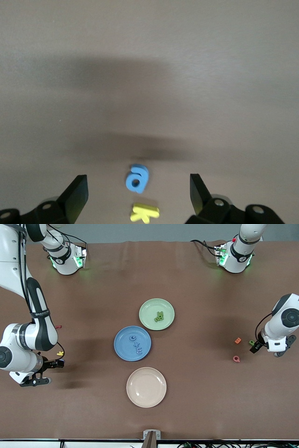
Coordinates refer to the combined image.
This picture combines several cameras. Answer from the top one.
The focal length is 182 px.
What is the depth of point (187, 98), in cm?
19.7
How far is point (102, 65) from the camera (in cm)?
19.0
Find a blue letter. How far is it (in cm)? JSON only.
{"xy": [137, 177], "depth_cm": 21.3}
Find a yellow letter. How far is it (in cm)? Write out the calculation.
Position in the image: (145, 213)
Edge pixels: (132, 211), (159, 216)
Size in pixels = √((159 - 132)² + (216 - 211)²) = 27 px
Actual size ≈ 3.4 cm
Distance from the camera = focal length × actual size / size in pixels = 182 × 3.4 / 27 = 22.9 cm
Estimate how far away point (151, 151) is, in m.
0.212
